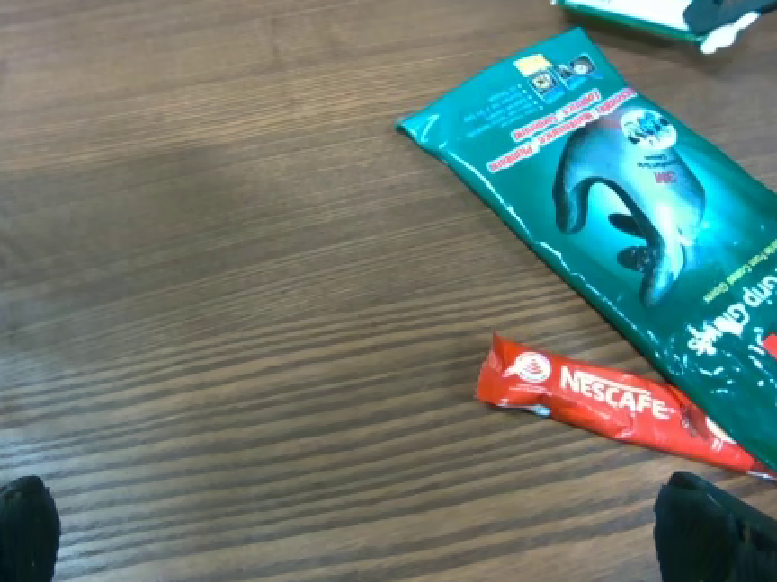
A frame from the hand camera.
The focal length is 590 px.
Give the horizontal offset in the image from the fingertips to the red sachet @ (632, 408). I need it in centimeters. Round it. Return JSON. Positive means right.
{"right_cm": 11}
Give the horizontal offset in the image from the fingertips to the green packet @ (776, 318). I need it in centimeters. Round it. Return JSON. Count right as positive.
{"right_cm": 19}
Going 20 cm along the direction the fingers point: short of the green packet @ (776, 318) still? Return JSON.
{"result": false}
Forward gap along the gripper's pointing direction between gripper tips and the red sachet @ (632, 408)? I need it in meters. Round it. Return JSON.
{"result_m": 0.13}
